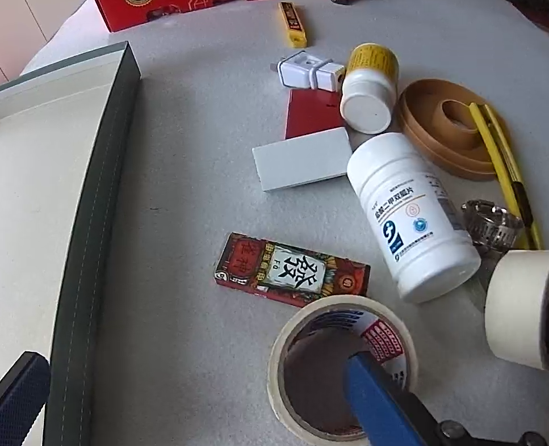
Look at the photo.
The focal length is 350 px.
The range offset of the spot at (323, 99) beyond the spot at (121, 229) is 4 cm.
In the depth comparison of the spot at (352, 211) and the spot at (42, 131), the closer one is the spot at (352, 211).
The spot at (124, 256) has a depth from the camera of 16 cm.
